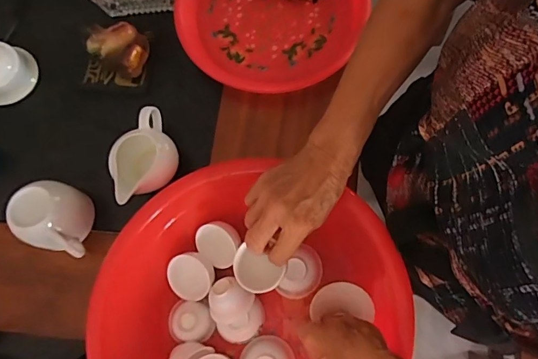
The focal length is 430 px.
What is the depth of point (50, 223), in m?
0.466
